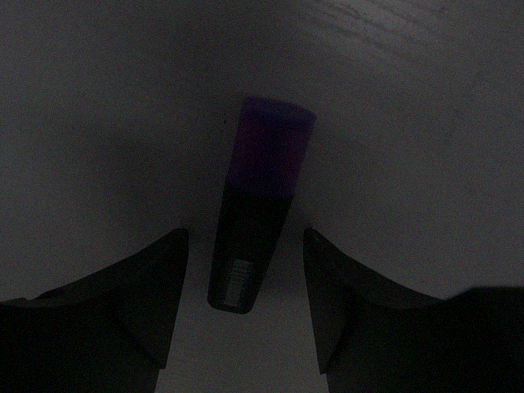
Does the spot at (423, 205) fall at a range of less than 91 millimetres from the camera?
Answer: no
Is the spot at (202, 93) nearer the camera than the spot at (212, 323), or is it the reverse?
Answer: the spot at (202, 93)
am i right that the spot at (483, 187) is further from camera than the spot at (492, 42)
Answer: yes
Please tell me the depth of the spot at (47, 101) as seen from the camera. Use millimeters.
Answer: 118 millimetres
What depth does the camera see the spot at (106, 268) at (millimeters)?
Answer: 92 millimetres
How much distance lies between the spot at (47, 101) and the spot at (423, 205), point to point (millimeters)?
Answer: 157 millimetres
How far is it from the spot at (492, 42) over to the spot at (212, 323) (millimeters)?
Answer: 177 millimetres
